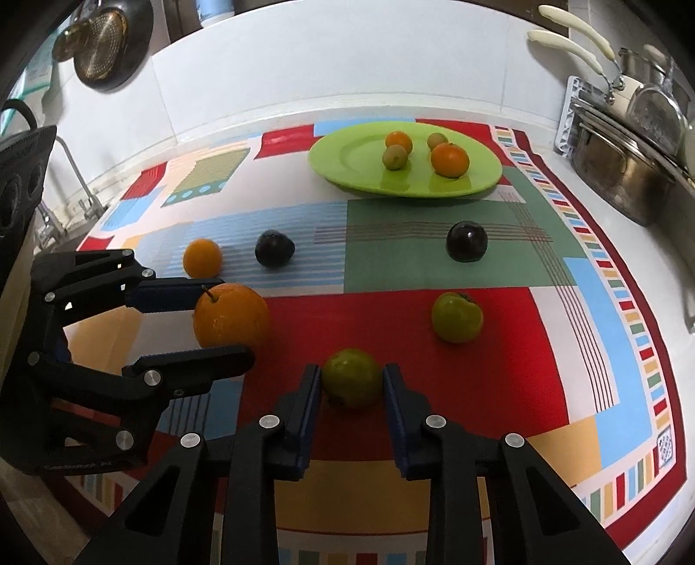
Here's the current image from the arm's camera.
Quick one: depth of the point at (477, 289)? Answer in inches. Somewhere near 6.4 inches.
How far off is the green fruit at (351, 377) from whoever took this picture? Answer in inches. Looks like 4.1 inches.
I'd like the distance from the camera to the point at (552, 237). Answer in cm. That's 19.1 centimeters.
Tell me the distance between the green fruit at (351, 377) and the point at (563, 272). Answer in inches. About 7.5 inches, straight-line.
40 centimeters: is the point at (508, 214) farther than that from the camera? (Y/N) N.
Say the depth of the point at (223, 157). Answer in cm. I'd estimate 35.0 centimeters.
